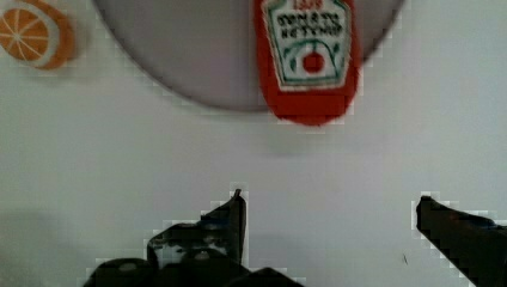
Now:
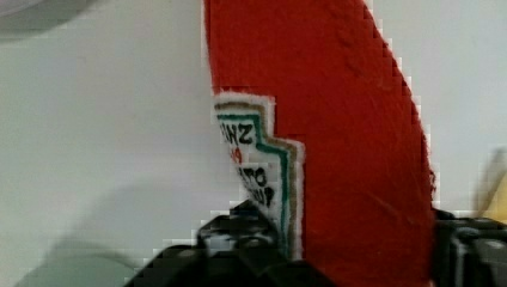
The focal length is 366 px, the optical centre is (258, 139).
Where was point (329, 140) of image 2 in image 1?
out of view
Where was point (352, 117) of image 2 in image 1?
out of view
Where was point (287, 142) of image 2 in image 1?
out of view
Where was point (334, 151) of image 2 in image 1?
out of view
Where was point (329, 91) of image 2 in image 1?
out of view
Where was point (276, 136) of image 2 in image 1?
out of view
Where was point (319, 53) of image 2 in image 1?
out of view
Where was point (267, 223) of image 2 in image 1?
on the gripper
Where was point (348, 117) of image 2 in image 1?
out of view
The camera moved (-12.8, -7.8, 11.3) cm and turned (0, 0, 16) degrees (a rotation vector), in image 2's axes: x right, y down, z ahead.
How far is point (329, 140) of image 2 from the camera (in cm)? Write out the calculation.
Same point in image 1: out of view, so can't triangulate
Depth by eye ≈ 12.2 cm
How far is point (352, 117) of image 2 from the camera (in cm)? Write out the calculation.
Same point in image 1: out of view, so can't triangulate
Depth by eye ≈ 12.2 cm
